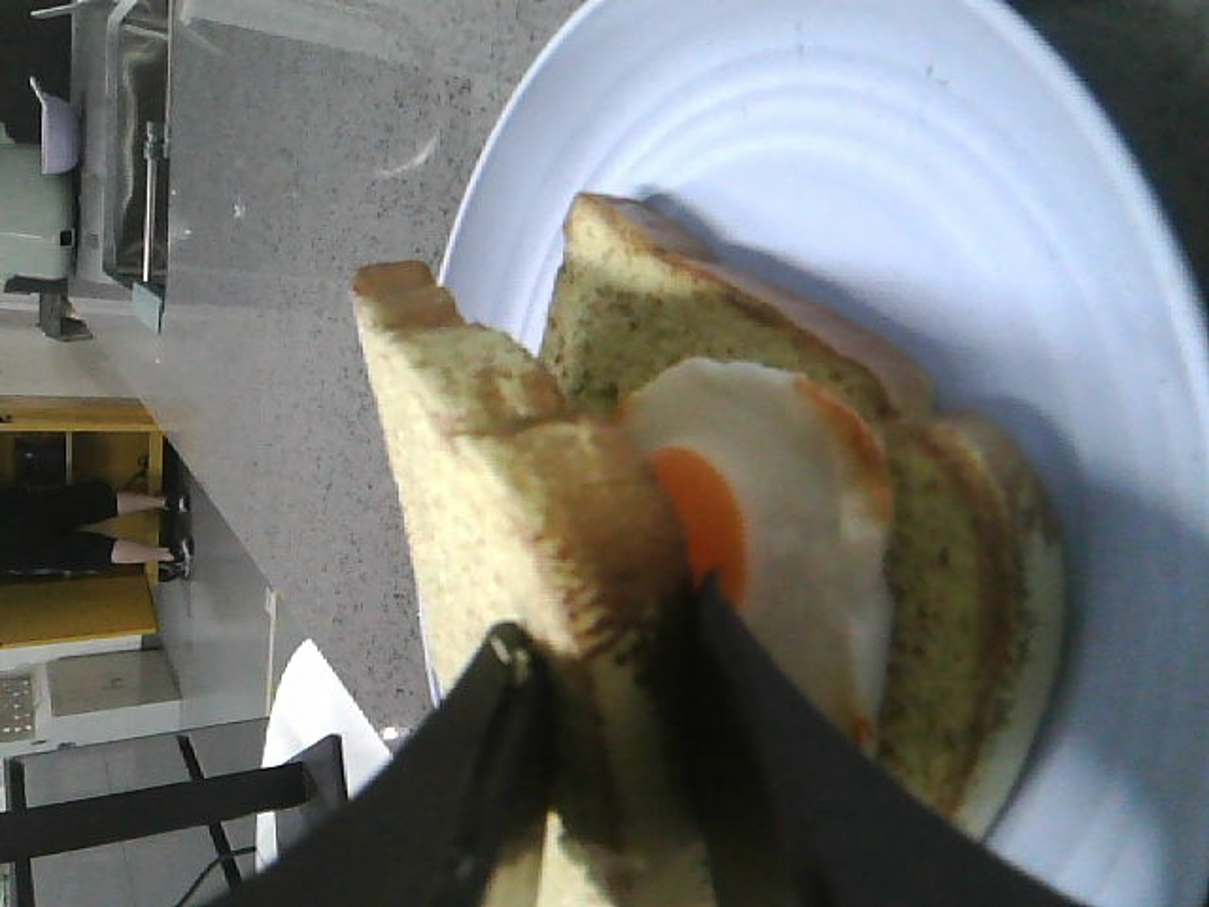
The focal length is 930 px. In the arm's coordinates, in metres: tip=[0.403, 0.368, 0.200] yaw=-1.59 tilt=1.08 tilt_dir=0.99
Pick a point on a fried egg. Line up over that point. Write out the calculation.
Fried egg: pixel (756, 520)
Going straight down, the gripper lands at: (876, 660)
Error right in the picture ~ -0.009 m
Error up in the picture ~ 0.022 m
Picture right, in the arm's axes = (cos(yaw), sin(yaw)) = (cos(-1.59), sin(-1.59)) = (-0.019, -1.000)
Picture up, in the arm's axes = (-sin(yaw), cos(yaw)) = (1.000, -0.019)
Move = error right * picture right + error up * picture up = -0.009 * (-0.019, -1.000) + 0.022 * (1.000, -0.019) = (0.022, 0.009) m
Target = tip + move = (0.403, 0.368) + (0.022, 0.009) = (0.425, 0.377) m
Length of the move = sqrt(0.022**2 + 0.009**2) = 0.024 m
Lined up to begin with (within 0.02 m)? 0.024 >= 0.02, so no
